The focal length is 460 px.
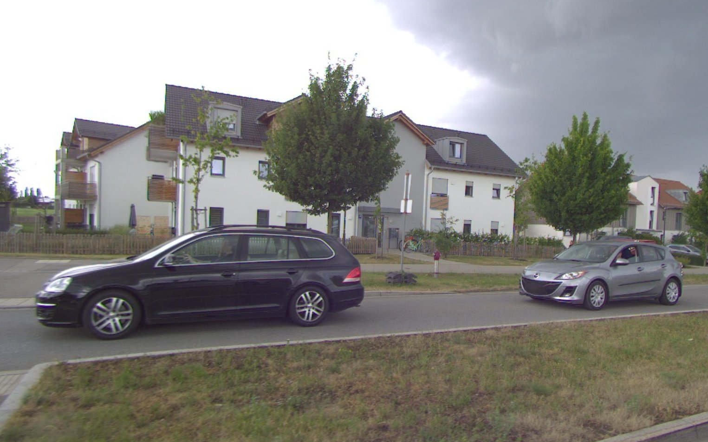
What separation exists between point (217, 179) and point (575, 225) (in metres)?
19.7

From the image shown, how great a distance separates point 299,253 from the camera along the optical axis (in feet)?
23.7

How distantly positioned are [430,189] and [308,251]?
27.8m

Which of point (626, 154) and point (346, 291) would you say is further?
point (626, 154)

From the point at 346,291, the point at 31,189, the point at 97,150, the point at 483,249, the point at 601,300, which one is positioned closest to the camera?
the point at 346,291

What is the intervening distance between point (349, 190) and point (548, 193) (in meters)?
10.1

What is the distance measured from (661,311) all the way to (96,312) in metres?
9.22

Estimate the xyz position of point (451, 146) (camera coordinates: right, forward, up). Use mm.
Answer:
(7484, 34608, 5484)

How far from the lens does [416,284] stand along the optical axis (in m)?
11.4

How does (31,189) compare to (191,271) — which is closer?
(191,271)

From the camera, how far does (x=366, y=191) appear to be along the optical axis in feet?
52.4

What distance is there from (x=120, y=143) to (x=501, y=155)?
3050 centimetres

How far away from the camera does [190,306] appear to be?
625cm

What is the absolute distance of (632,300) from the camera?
10.1 m

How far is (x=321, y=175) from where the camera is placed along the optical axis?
45.3 feet

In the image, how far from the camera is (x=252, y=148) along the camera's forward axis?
1120 inches

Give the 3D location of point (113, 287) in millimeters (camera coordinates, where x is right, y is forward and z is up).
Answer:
(-3007, 5935, -805)

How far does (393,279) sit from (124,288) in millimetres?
7131

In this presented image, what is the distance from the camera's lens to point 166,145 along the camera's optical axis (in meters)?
28.5

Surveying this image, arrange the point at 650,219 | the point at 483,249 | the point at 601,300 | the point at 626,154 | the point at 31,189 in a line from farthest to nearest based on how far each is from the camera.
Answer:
the point at 650,219 → the point at 483,249 → the point at 31,189 → the point at 626,154 → the point at 601,300

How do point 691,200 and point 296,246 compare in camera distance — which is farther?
point 691,200

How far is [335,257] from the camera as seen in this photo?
7.34 metres

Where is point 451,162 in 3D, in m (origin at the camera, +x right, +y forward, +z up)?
(7.35, 33.89, 4.22)
